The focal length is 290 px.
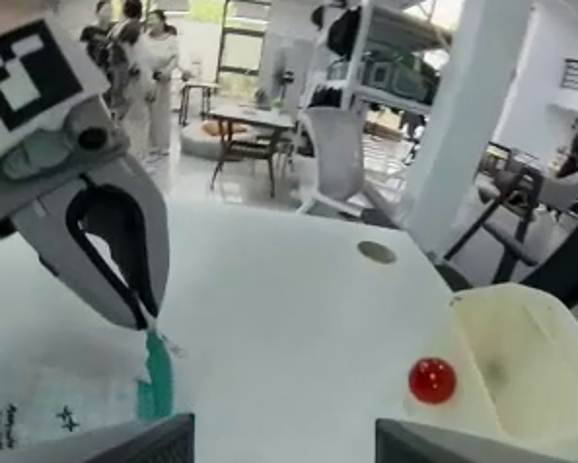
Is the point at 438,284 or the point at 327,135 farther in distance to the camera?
the point at 327,135

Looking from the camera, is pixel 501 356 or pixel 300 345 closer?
pixel 501 356

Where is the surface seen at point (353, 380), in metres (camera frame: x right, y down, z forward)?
(0.054, 0.122, 0.218)

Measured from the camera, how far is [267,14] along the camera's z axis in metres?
5.04

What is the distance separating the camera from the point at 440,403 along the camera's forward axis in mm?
156

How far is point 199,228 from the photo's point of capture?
38.8cm

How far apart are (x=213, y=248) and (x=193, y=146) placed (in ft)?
10.34

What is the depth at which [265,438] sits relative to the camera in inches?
6.43

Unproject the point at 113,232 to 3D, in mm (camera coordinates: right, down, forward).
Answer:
(-130, -2, 198)

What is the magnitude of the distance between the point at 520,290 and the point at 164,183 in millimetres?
2764

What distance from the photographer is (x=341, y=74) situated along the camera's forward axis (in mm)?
2309

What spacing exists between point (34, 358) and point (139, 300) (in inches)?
4.33

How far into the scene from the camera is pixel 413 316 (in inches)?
12.07

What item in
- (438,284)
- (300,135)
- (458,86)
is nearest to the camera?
(438,284)

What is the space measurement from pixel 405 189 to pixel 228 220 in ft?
4.51

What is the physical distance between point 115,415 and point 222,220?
0.31 m

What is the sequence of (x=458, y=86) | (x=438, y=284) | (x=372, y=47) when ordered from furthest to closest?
(x=372, y=47), (x=458, y=86), (x=438, y=284)

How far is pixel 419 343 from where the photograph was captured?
26.9cm

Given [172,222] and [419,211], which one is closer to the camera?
[172,222]

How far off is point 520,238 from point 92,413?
165.8 centimetres

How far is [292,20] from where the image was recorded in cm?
510.5

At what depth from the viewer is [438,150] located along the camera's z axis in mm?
1303

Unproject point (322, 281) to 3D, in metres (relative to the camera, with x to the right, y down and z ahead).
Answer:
(0.039, 0.057, 0.335)
